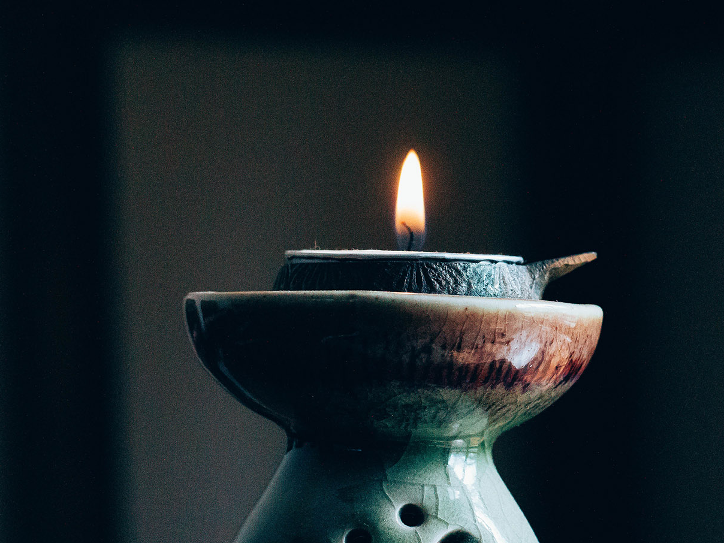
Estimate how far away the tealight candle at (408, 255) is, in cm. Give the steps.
Opposite edges: (289, 251), (585, 263)
True span ≈ 4.9 cm
Span in the image = sqrt((585 - 289)^2 + (263 - 251)^2) = 296 px
Focal length ≈ 3230 px
Depth = focal length * true span / span in the image = 3230 * 4.9 / 296 = 53.5 cm
